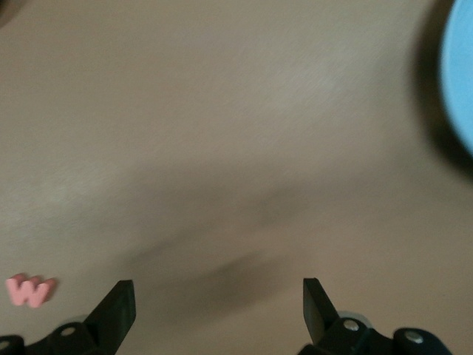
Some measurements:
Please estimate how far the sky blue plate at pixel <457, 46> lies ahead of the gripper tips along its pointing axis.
55 millimeters

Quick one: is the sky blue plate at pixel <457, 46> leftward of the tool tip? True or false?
False

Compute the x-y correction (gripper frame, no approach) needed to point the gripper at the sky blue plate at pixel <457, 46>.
Right 168 millimeters, up 149 millimeters

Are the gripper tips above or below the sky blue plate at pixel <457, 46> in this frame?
Below

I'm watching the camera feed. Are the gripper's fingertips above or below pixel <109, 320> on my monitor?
Above

